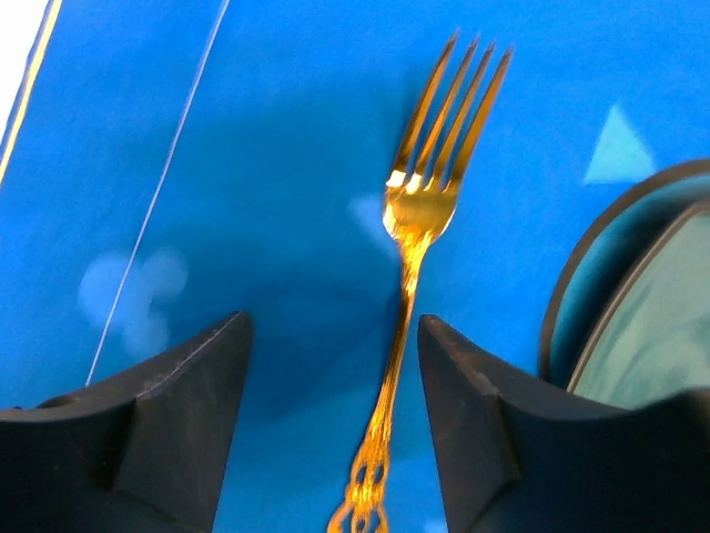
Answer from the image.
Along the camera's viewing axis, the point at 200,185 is 13.8 cm out.
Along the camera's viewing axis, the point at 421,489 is 17.8 cm out.
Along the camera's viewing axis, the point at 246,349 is 14.7 cm out.
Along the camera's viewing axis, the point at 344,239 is 15.1 cm out.
